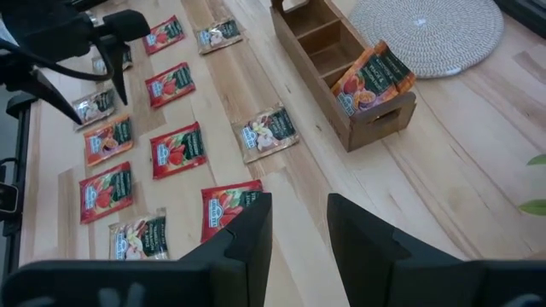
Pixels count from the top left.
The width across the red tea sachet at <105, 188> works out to 74 millimetres.
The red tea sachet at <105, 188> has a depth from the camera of 373 millimetres.
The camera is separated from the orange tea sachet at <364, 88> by 307 millimetres.
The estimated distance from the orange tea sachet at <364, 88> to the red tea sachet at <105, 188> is 357 millimetres.
